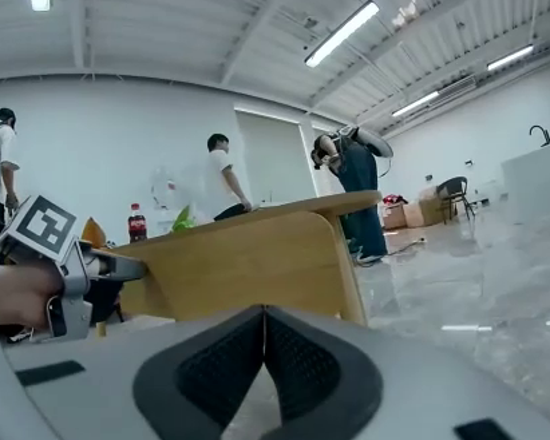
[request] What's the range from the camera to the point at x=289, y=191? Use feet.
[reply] 10.9 feet
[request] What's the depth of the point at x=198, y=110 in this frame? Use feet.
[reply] 8.2 feet
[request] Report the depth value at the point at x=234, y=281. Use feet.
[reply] 0.8 feet
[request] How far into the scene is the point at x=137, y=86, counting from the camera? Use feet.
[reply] 6.6 feet
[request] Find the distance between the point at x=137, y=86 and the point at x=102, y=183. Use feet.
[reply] 4.7 feet
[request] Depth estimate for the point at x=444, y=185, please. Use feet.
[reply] 9.6 feet
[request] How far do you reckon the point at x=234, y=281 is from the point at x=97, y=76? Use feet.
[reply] 10.6 feet
